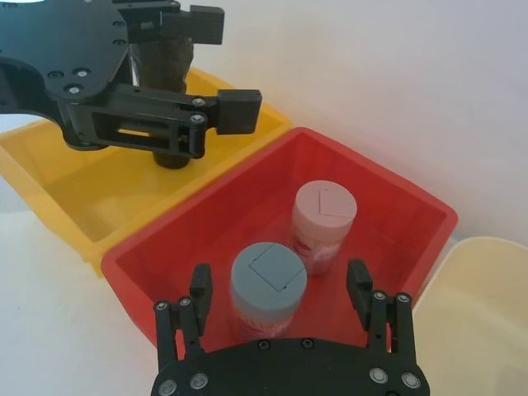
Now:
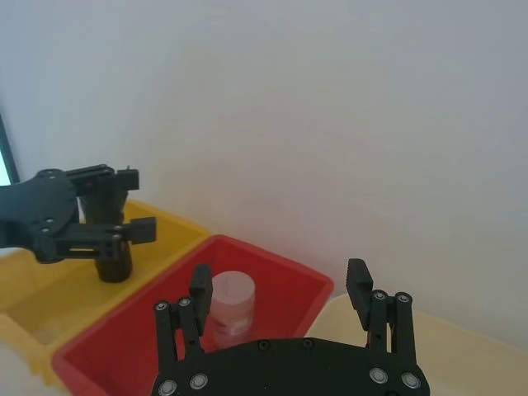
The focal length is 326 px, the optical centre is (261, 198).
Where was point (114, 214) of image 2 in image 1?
[174, 83]
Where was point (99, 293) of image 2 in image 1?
[154, 179]
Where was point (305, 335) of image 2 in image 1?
[422, 285]
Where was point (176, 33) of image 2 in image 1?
out of view
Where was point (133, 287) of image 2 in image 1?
[196, 182]
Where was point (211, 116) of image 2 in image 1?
out of view
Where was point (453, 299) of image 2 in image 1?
out of view
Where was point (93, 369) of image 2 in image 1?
[148, 272]
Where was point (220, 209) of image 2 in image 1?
[307, 93]
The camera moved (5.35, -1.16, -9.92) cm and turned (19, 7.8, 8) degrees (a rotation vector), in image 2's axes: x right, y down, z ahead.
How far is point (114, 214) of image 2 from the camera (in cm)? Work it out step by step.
Same point in image 1: (174, 83)
Lens distortion: small
Without the rotation = (174, 83) rotated by (-19, -7.8, -8) degrees = (122, 209)
Parallax in x = 122 - 114 = 8 px, too small to triangulate
Depth ~ 39.2 cm
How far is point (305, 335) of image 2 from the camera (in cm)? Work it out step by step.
Same point in image 1: (422, 285)
Lens distortion: small
Without the rotation = (422, 285) rotated by (-19, -7.8, -8) degrees = (407, 383)
Parallax in x = 407 - 305 = 102 px
Pixels from centre = 407 - 261 = 146 px
Depth = (focal length * move right - pixels from centre * move ahead) / parallax = (326 * 5.35 - 146 * (-9.92)) / 102 = (1744.1 - (-1448.32)) / 102 = 3192.42 / 102 = 31.3 cm
